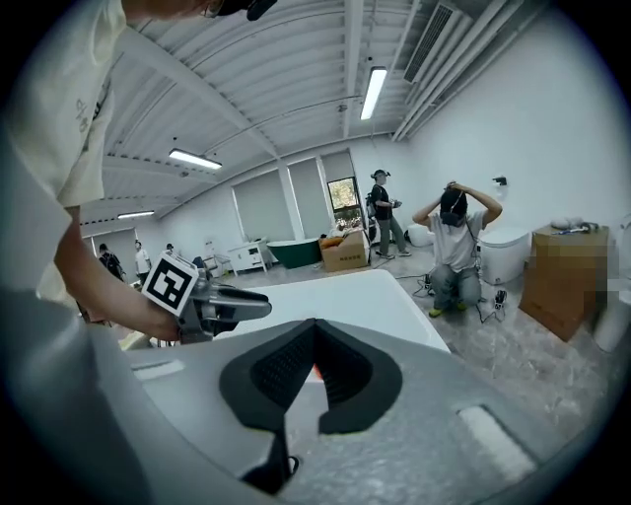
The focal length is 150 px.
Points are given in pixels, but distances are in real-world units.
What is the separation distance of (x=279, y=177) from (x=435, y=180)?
342.3 centimetres

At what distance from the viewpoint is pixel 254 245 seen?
3.335 m

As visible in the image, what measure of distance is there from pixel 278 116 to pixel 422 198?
3267mm

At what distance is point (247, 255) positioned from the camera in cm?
342.7

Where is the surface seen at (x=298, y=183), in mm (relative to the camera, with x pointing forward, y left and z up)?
(3418, 455, 1614)

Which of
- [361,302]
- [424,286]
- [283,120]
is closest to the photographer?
[361,302]

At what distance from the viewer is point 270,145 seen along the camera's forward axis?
102.96 inches

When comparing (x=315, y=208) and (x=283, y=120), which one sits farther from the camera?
(x=315, y=208)

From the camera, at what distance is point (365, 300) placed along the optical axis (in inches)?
25.99

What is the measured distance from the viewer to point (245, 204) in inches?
144.32

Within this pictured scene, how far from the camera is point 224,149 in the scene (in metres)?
2.306

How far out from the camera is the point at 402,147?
2747mm

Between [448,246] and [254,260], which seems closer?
[448,246]

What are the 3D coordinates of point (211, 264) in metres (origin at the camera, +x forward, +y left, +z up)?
(3.535, 2.843, -0.379)

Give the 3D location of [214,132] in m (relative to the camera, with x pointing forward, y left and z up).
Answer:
(1.726, 1.630, 1.877)

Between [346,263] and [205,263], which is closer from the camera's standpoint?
[346,263]

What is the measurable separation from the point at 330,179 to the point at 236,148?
2.170 metres

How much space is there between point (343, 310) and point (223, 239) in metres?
4.242

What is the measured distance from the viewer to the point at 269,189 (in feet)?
11.461

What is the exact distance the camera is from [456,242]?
0.813 metres

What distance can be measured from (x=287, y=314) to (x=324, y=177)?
3342 mm

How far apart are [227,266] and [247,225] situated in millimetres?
1306

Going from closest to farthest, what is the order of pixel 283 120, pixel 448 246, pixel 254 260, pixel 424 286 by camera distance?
pixel 448 246 < pixel 424 286 < pixel 283 120 < pixel 254 260
